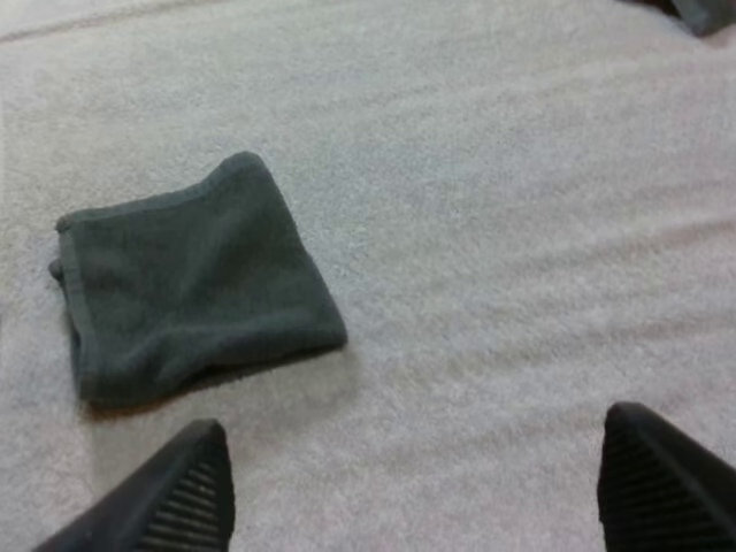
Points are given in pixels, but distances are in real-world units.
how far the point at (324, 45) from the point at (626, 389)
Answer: 0.374 m or so.
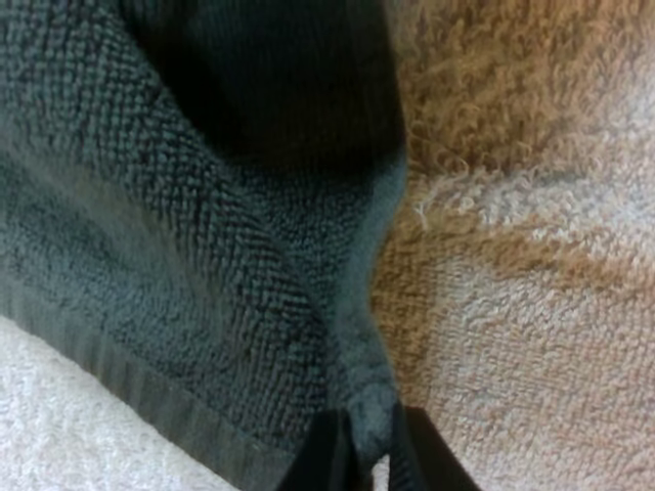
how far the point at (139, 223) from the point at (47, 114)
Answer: 0.031 m or so.
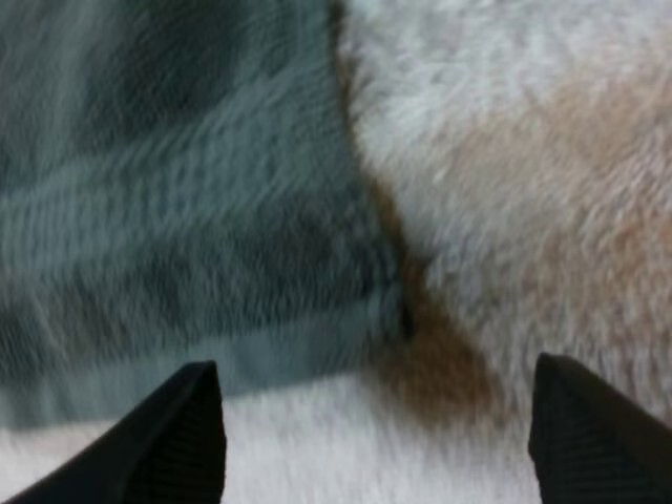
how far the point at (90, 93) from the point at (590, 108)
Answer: 0.128 m or so.
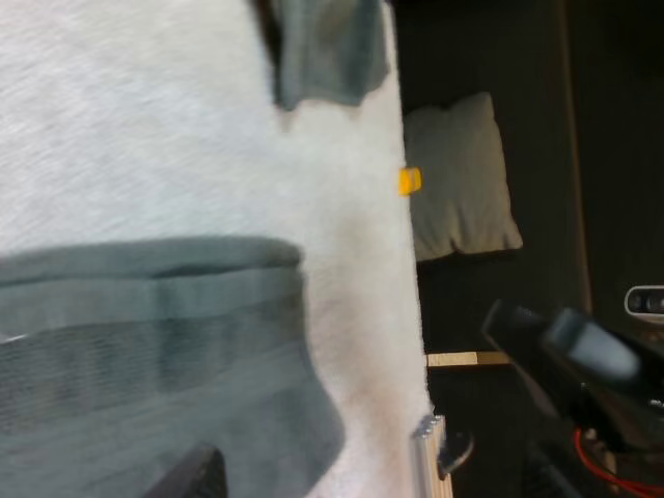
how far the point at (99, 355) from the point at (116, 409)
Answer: 0.022 m or so.
